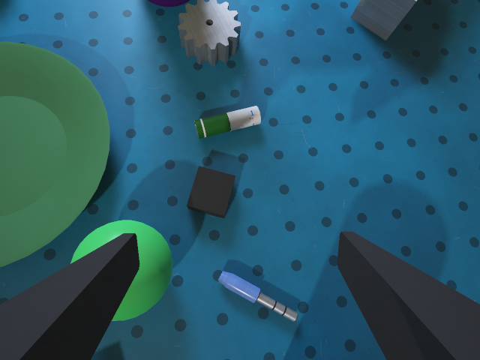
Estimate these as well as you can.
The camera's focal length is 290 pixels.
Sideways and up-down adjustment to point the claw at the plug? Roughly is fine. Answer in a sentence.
The move is 0.01 m right and 0.06 m down.
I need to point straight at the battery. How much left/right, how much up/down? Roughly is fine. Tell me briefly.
Roughly 0.01 m left and 0.04 m up.
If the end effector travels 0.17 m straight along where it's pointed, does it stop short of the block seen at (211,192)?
nope
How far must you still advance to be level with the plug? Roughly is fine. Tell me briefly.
0.06 m forward.
